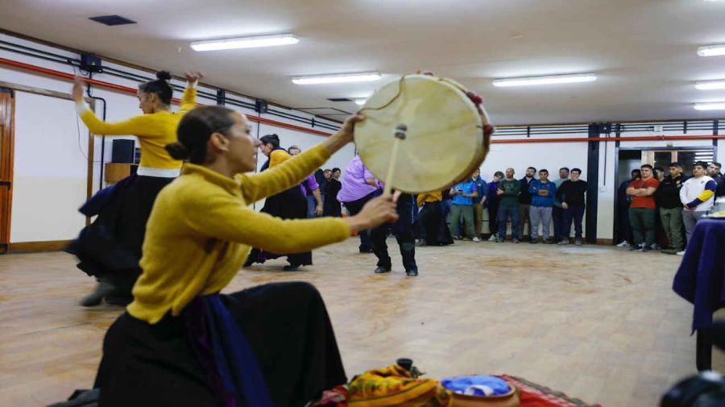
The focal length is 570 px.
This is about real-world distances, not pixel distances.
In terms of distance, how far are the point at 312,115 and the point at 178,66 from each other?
16.6 ft

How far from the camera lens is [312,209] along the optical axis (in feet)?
41.4

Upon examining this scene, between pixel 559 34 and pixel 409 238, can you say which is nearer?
pixel 409 238

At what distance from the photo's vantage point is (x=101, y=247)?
3.38 m

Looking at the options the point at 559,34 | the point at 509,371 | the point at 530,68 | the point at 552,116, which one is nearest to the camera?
the point at 509,371

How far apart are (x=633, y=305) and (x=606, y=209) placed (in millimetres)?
9558

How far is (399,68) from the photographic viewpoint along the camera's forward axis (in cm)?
906

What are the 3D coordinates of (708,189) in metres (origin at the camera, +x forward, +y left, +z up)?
(9.22, -5.58, 0.22)

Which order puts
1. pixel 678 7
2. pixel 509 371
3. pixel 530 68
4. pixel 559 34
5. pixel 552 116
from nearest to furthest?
pixel 509 371 → pixel 678 7 → pixel 559 34 → pixel 530 68 → pixel 552 116

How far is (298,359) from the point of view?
1840 mm

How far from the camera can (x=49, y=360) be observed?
2.63 metres

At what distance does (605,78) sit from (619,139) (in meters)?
4.71

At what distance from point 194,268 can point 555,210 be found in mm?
12444

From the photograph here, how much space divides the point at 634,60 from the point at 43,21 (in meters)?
7.78

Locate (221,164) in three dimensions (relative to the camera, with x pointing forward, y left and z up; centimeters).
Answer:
(171, 42, 12)

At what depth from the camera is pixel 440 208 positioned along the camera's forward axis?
971cm

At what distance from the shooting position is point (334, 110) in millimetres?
13305

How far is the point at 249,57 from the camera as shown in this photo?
27.9 feet

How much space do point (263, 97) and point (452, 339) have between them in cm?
959

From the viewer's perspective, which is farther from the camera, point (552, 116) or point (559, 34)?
point (552, 116)

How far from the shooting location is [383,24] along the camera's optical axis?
675 cm

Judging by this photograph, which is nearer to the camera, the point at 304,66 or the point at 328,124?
the point at 304,66

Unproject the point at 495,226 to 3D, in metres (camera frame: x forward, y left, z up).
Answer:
(13.63, -3.18, -0.56)
